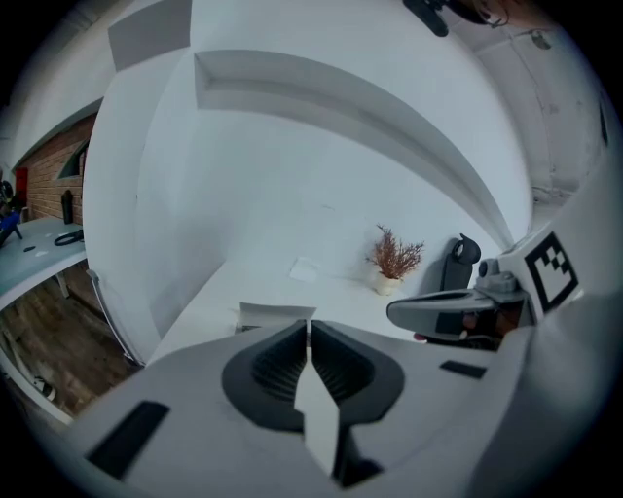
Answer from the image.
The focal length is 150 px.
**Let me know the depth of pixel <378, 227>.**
609 mm.

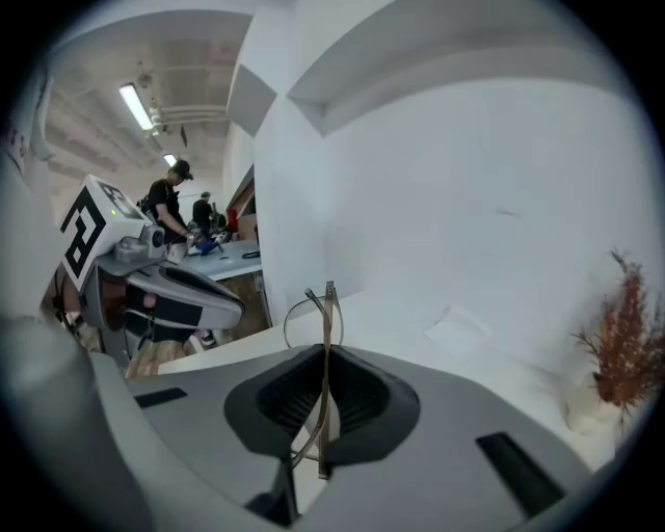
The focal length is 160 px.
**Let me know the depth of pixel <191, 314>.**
101 mm.

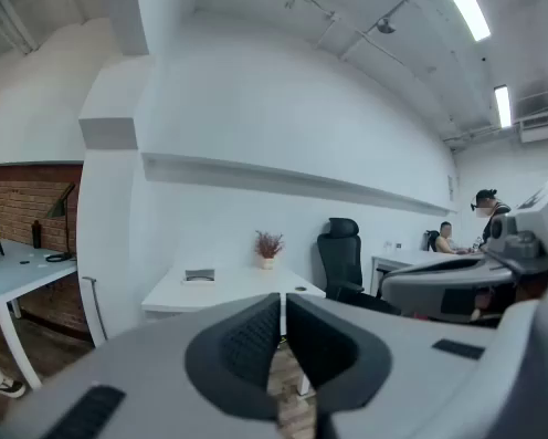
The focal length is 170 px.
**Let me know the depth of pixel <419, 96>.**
1757 mm.

